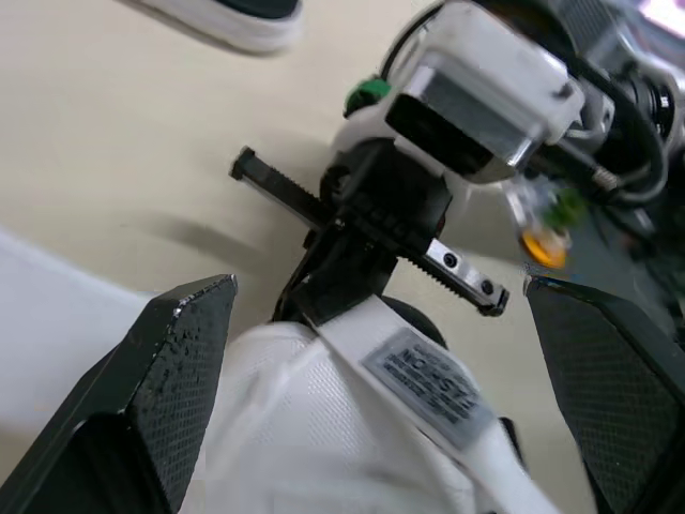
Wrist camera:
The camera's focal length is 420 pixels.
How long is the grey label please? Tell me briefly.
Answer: close to 3.4 cm
